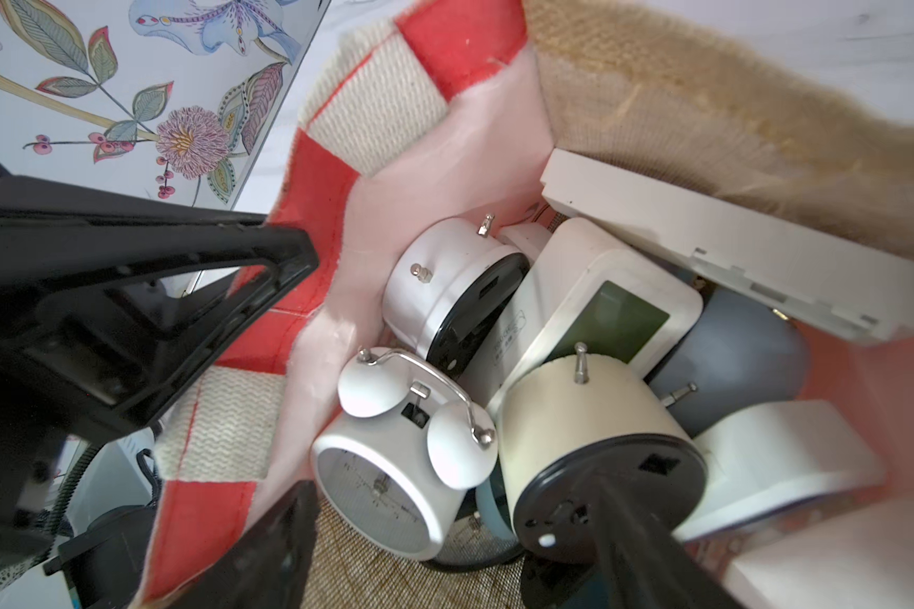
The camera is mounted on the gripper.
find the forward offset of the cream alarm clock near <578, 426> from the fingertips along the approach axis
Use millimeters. 34 mm
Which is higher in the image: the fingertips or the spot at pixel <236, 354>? the spot at pixel <236, 354>
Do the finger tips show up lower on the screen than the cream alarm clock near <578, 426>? yes
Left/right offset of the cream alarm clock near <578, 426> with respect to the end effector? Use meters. 0.044 m to the right
